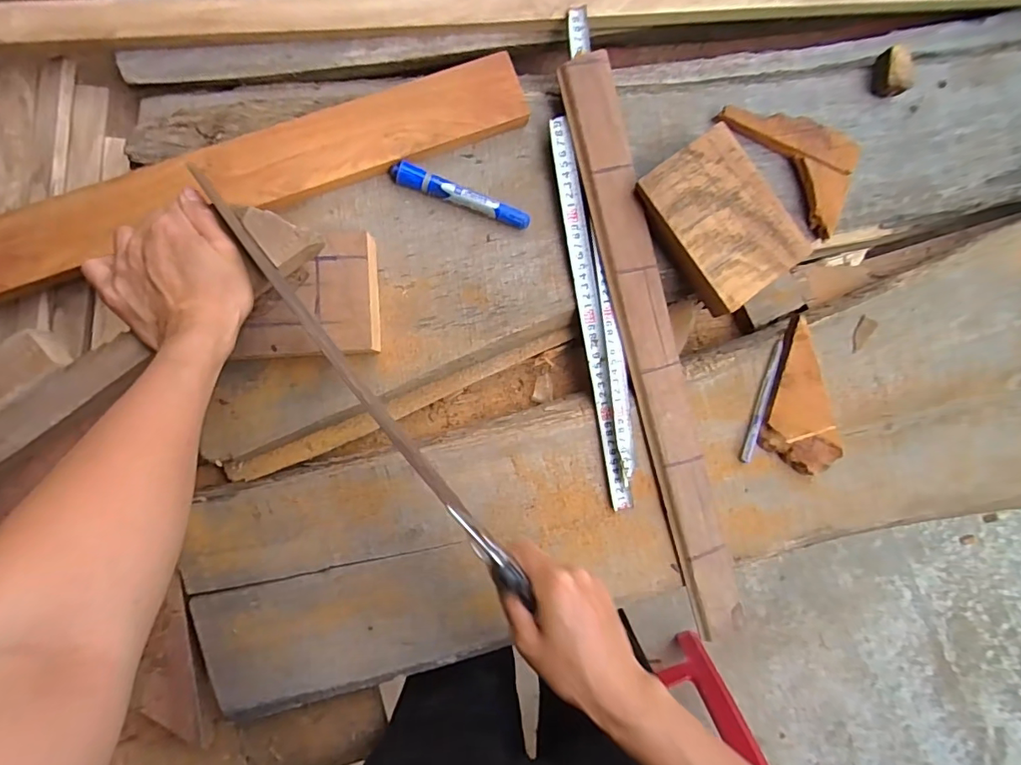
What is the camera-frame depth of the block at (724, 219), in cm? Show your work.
Edge pixels: (672, 155), (766, 287)
Actual span across the view ≈ 15.5 cm
Span in the image = √((766 - 672)² + (287 - 155)²) = 162 px
Focal length ≈ 510 px
Depth = focal length · actual span / span in the image = 510 · 15.5 / 162 = 48.8 cm
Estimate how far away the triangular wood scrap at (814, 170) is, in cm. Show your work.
Edge pixels: (724, 106), (833, 233)
Actual span across the view ≈ 16.9 cm
Span in the image = √((833 - 724)² + (233 - 106)²) = 167 px
Depth = focal length · actual span / span in the image = 510 · 16.9 / 167 = 51.6 cm
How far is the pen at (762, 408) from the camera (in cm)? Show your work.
Edge pixels: (781, 338), (744, 463)
Actual span across the view ≈ 13.5 cm
Span in the image = √((781 - 744)² + (463 - 338)²) = 130 px
Depth = focal length · actual span / span in the image = 510 · 13.5 / 130 = 53.0 cm
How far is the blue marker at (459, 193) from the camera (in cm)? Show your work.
Edge pixels: (390, 167), (527, 226)
Actual span across the view ≈ 14.3 cm
Span in the image = √((527 - 390)² + (226 - 167)²) = 149 px
Depth = focal length · actual span / span in the image = 510 · 14.3 / 149 = 48.9 cm
